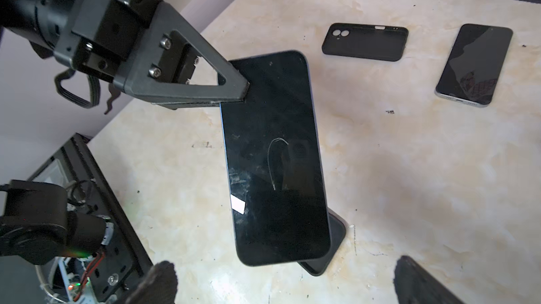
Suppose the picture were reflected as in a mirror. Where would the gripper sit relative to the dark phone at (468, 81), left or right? right
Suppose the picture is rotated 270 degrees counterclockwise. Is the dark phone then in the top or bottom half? bottom
